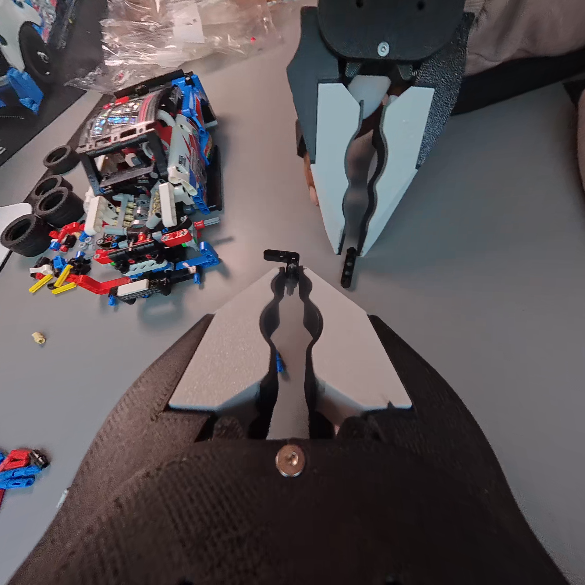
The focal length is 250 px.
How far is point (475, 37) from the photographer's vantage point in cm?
20.3

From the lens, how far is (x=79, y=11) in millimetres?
404

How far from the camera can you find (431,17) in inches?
4.86

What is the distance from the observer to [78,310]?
0.225m

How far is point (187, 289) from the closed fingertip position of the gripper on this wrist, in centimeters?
10.8

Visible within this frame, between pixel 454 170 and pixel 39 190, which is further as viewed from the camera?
pixel 39 190

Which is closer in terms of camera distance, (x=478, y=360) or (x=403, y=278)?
(x=478, y=360)

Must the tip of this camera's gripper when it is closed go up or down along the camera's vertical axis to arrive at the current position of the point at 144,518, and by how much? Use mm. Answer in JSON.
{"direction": "down", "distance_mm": 53}

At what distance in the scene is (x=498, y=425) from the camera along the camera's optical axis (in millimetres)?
130

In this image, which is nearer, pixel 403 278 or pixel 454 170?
pixel 403 278

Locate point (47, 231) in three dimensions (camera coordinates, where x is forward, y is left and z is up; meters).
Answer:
(0.269, 0.268, 0.067)

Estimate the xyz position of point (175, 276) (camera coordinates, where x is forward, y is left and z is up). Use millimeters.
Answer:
(209, 100, 14)

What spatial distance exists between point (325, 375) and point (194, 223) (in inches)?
7.58

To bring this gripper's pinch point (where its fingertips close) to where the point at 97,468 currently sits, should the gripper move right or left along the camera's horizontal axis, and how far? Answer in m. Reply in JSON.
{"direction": "left", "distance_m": 0.041}

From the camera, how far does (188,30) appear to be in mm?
355

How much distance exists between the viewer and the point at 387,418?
62mm

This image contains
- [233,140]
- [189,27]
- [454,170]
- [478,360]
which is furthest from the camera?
[189,27]

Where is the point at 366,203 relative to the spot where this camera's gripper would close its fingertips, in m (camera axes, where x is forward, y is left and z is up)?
(0.059, -0.063, 0.062)

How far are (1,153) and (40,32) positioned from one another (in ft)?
0.634

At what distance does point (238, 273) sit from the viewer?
208mm

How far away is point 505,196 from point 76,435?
0.362 metres

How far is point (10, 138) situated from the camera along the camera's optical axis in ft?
1.264

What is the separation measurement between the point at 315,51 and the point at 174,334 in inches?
8.05

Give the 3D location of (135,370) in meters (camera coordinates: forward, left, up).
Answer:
(0.187, 0.120, -0.060)

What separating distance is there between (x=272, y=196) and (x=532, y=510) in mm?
267

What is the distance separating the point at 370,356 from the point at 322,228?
15.2 cm

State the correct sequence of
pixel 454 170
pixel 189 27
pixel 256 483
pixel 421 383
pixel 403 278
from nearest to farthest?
pixel 256 483
pixel 421 383
pixel 403 278
pixel 454 170
pixel 189 27
